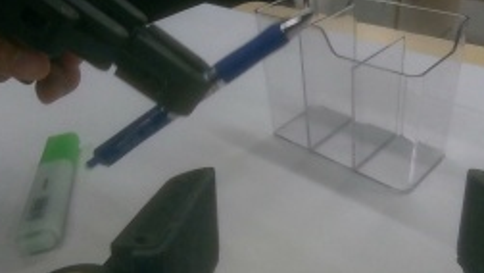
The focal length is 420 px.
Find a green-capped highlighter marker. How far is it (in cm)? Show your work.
Pixel: (48, 191)
Endpoints: (31, 188), (71, 198)
Size in the image = √((71 − 31)² + (198 − 188)²) = 41 px
True size ≈ 2.7 cm
Depth = focal length × true size ÷ size in the image = 420 × 2.7 ÷ 41 = 27.7 cm
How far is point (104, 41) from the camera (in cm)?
16.8
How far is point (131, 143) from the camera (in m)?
0.213
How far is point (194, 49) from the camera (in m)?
0.496
